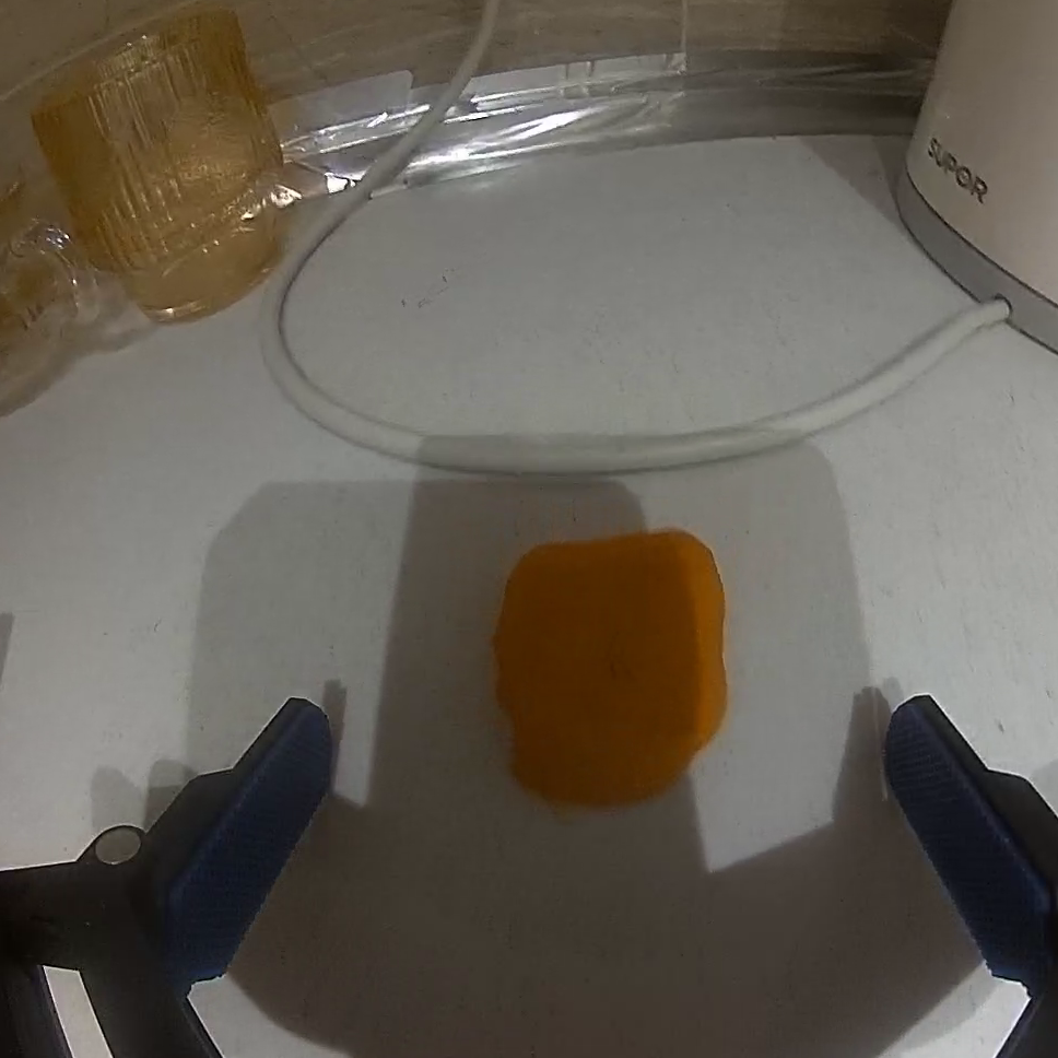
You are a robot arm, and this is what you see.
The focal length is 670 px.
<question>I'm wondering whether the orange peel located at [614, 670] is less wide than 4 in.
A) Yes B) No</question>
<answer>A</answer>
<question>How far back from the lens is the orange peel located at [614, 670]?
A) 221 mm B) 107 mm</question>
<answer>B</answer>
